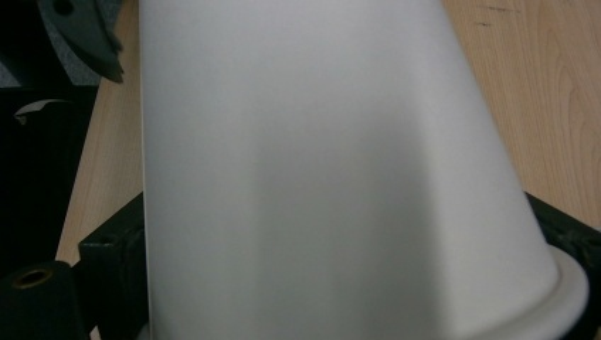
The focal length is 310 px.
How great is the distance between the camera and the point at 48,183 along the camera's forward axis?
299mm

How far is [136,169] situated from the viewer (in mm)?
189

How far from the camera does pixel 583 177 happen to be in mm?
221

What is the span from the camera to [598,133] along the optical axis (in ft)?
0.774

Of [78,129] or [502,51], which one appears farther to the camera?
[78,129]

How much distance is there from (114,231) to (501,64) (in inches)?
11.58

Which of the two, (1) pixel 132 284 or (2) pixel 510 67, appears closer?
(1) pixel 132 284

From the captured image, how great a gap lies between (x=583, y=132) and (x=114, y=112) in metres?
0.342

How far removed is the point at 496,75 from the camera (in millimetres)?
246

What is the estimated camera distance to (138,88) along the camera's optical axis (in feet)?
0.688

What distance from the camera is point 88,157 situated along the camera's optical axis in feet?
0.620

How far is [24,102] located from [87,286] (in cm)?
40.1

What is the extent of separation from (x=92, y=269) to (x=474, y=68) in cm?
27.8

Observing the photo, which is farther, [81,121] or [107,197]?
[81,121]

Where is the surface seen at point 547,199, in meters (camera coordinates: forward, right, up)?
(0.212, 0.172, -0.020)

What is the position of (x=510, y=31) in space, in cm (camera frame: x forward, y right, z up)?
(26.6, 18.3, 12.0)

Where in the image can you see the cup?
[318, 176]

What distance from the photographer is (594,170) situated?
223 mm
